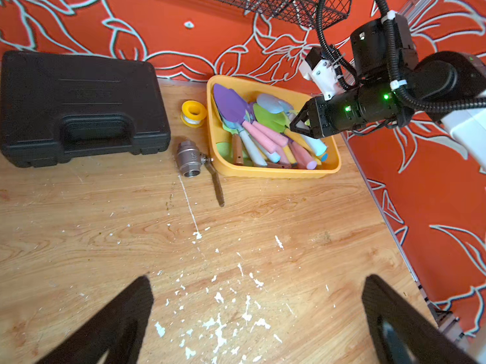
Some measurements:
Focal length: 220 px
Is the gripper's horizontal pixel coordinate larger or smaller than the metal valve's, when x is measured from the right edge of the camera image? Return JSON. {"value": "smaller"}
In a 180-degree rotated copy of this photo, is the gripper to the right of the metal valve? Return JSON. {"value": "no"}
